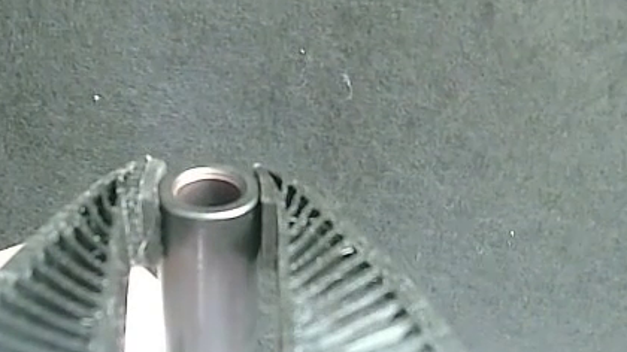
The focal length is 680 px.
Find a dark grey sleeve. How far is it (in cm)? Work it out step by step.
Location: (208, 267)
Edges: (160, 272), (257, 272)
Size in pixels = 257 - 160 = 97 px
Actual size ≈ 1.8 cm
Distance = focal length * actual size / size in pixels = 680 * 1.8 / 97 = 12.6 cm
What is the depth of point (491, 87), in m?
0.266
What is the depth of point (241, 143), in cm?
24.9
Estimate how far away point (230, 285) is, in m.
0.125
